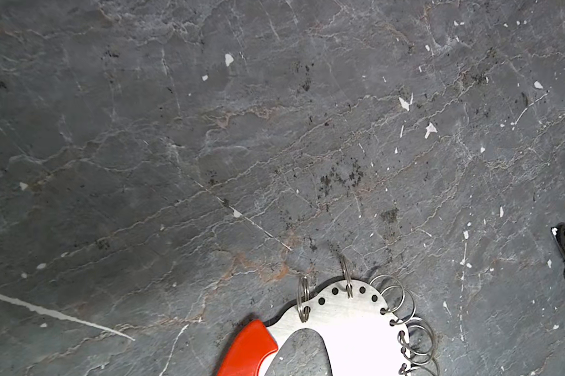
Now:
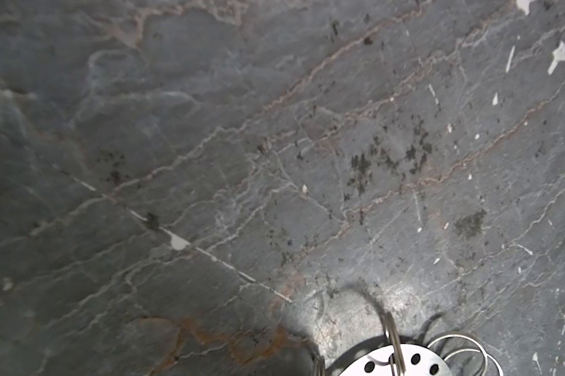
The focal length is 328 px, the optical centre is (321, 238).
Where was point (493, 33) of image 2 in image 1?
[390, 119]
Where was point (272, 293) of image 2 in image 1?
[281, 244]
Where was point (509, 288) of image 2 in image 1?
[419, 256]
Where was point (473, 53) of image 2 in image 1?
[381, 128]
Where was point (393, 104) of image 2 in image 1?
[340, 152]
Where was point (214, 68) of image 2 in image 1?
[256, 136]
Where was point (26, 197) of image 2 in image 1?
[175, 188]
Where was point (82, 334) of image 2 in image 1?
[190, 255]
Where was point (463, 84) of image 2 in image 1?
[377, 143]
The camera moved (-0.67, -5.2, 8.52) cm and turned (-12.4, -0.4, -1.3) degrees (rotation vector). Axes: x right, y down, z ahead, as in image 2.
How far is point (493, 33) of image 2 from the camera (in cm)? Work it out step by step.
In image 1: (390, 119)
Lens distortion: small, but non-square pixels can throw off triangulation
Estimated depth ≈ 10.3 cm
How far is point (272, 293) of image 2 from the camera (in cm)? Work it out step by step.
In image 1: (281, 244)
Lens distortion: small
Corrected for the turn = (281, 244) rotated by (12.4, 0.4, 1.3) degrees = (283, 171)
Parallax in y = 171 − 293 = -122 px
Pixels from centre = 171 − 238 = -67 px
Depth = (focal length × move down − pixels from centre × move ahead) ÷ parallax = (328 × (-5.2) − (-67) × 8.52) ÷ (-122) = (-1705.6 − (-570.84)) ÷ (-122) = -1134.76 ÷ (-122) = 9.3 cm
